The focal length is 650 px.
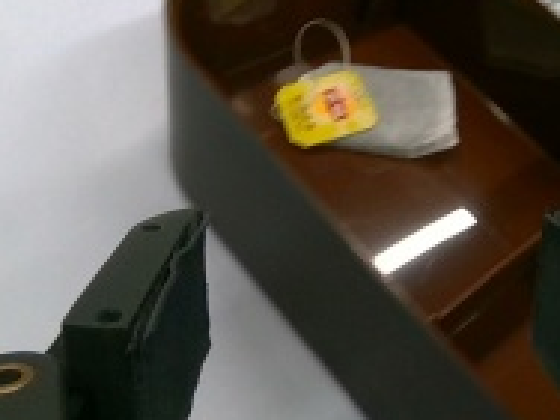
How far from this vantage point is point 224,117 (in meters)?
0.163

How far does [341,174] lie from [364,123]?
21mm

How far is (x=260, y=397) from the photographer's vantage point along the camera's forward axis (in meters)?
0.183

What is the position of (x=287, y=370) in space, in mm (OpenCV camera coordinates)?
(2, 47, 188)

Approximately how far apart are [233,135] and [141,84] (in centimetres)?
9.2

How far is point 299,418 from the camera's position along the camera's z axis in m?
0.181

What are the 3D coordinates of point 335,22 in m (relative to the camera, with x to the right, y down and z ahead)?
(0.022, -0.075, 0.261)

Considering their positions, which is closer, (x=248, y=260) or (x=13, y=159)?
(x=248, y=260)

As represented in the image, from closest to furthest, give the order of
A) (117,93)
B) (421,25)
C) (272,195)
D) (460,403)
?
(460,403) < (272,195) < (117,93) < (421,25)

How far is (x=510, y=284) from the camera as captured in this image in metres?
0.191

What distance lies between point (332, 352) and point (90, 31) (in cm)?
15.7

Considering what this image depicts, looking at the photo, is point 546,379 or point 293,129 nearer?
point 546,379

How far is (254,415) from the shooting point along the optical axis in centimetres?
18.0

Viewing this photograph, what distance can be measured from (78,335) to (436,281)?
0.155 metres

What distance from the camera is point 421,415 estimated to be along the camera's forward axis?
0.496 ft

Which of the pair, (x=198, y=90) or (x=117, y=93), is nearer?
(x=198, y=90)

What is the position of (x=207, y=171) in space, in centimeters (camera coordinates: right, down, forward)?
(-2.1, -1.1, 19.1)

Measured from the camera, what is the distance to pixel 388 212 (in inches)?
8.60

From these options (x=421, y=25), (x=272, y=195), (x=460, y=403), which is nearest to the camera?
(x=460, y=403)

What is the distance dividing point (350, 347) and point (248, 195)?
4.8cm

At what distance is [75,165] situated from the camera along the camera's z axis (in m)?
0.219

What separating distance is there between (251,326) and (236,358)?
1.1cm

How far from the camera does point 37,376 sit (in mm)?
68
